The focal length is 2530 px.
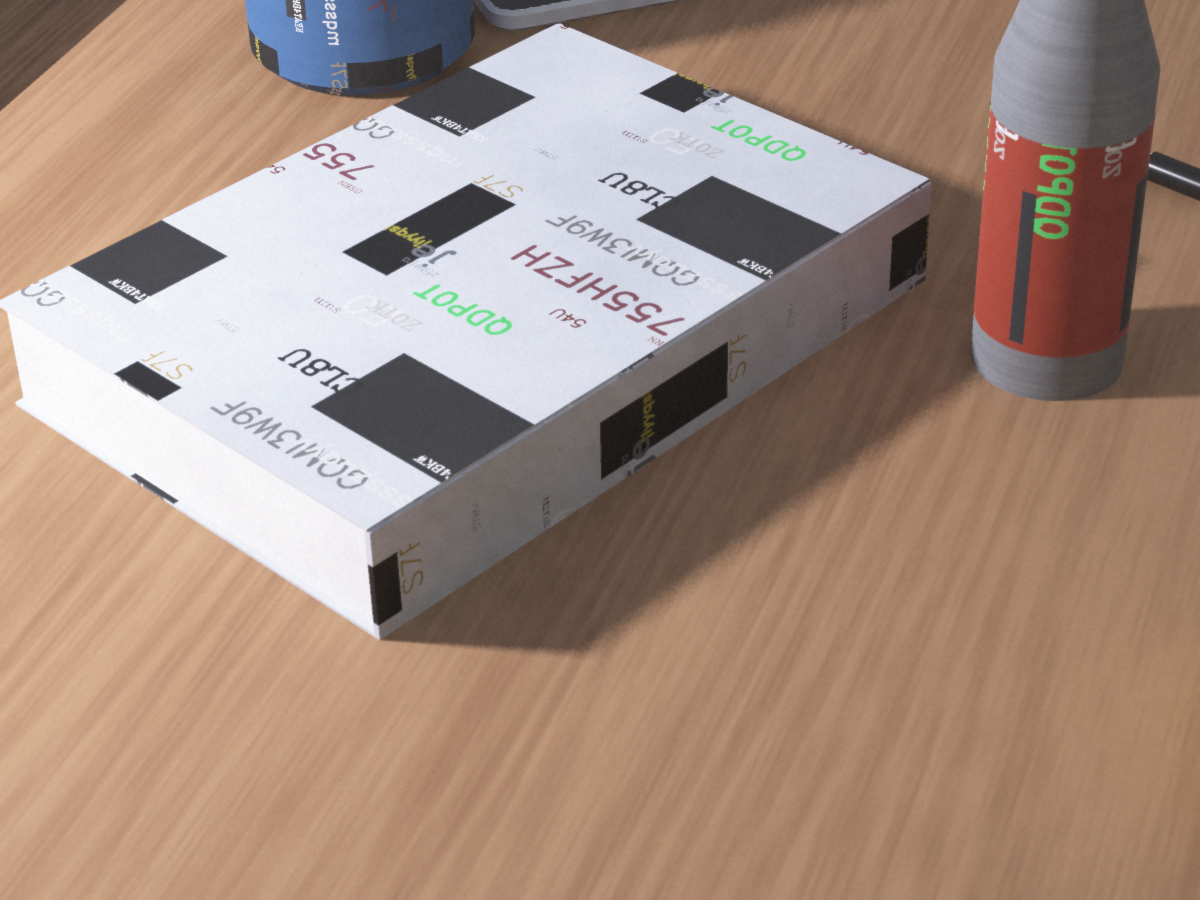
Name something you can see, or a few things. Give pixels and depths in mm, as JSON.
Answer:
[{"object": "book", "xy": [464, 315], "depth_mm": 692}]

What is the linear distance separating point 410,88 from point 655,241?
183 mm

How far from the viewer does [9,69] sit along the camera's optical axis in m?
2.640

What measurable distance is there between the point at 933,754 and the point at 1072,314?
0.155 m

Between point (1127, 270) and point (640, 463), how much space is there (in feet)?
0.475

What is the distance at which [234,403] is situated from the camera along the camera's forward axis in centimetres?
66.1

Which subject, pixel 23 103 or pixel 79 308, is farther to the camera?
pixel 23 103

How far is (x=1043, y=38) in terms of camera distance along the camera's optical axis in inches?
25.88

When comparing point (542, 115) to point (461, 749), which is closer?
point (461, 749)

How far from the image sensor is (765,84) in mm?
868

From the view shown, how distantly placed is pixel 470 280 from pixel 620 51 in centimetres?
14.2

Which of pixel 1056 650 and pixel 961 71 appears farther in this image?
pixel 961 71

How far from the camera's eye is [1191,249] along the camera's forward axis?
0.778m

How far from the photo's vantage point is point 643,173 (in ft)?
2.468

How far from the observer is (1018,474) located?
2.255ft

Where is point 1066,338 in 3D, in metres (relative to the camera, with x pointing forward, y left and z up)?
(0.702, -0.129, 0.031)

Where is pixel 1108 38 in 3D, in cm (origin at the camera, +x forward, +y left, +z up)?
(65.3, -13.1, 10.6)

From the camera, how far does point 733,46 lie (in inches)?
35.09
